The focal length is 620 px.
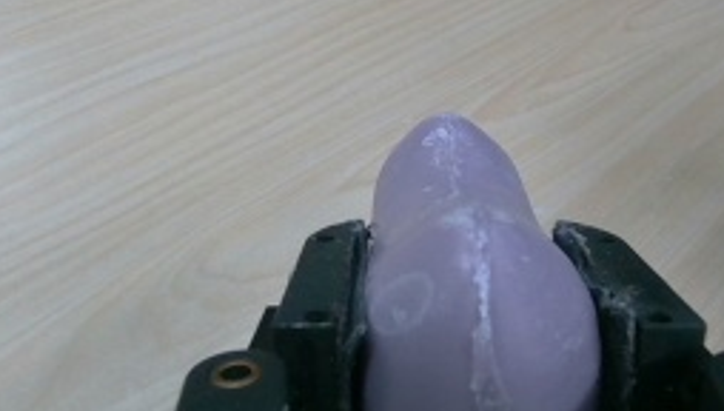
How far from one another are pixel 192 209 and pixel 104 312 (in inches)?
2.15

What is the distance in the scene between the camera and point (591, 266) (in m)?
0.085

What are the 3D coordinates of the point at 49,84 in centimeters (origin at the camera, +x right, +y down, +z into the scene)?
(-14.3, -5.5, 29.7)

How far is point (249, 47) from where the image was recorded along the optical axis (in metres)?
0.330

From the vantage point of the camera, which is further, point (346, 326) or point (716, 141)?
point (716, 141)

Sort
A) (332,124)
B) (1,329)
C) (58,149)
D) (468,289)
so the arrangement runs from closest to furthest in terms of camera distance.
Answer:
1. (468,289)
2. (1,329)
3. (58,149)
4. (332,124)

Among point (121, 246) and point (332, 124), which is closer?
point (121, 246)

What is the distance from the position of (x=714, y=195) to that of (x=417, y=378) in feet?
0.988

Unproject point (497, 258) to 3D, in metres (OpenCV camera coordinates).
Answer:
(0.017, 0.006, 0.074)

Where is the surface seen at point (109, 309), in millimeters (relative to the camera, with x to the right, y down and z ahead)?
(-92, 38, 233)

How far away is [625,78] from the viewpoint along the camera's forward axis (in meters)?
0.362

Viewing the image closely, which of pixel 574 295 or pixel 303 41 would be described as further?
pixel 303 41

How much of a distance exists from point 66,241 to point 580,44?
0.302m

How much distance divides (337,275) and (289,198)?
19.1 centimetres

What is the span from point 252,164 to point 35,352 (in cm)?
11.3

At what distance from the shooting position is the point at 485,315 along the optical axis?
0.229 feet

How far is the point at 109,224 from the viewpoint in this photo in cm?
25.5

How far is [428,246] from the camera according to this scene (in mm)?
79

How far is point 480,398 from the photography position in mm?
68

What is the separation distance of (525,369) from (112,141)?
0.826 ft

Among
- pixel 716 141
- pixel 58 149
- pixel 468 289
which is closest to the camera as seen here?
pixel 468 289

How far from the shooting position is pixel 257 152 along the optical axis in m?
0.288

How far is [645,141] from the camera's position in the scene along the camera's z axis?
1.083ft
